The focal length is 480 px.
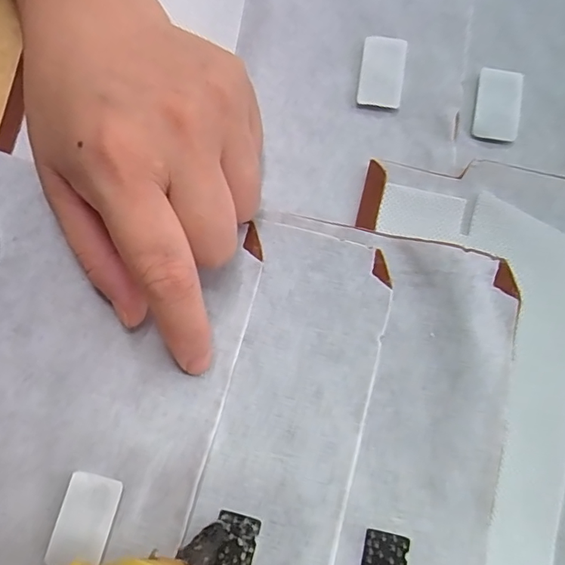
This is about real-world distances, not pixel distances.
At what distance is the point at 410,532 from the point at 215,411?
86 millimetres

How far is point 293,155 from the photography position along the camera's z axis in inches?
8.28

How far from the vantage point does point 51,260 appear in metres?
0.20

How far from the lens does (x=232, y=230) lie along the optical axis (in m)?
0.17

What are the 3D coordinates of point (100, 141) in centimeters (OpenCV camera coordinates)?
(-5.7, -4.4, 15.0)

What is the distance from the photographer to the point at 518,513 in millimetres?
180

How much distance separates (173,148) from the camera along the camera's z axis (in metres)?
0.16

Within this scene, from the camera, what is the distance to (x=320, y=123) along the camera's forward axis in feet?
0.70

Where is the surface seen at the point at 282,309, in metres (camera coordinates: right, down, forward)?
(0.000, 0.011, 0.197)

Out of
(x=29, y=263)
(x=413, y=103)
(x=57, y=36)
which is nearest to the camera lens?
(x=57, y=36)

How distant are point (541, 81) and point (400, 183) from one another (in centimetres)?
8.6

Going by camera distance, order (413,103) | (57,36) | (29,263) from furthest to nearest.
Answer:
(413,103) > (29,263) > (57,36)

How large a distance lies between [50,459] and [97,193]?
0.10 meters

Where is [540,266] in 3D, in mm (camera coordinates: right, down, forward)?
(104, -7, 194)

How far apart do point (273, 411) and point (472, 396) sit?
0.256 feet

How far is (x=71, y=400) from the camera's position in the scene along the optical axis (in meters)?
0.18

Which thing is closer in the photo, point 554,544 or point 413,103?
point 554,544

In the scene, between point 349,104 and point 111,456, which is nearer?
point 111,456

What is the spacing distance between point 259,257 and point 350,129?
0.07 metres

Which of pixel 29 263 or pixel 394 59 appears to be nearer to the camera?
pixel 29 263

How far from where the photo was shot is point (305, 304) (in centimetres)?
19.7

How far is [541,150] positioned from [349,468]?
0.16m

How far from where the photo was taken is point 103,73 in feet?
0.52
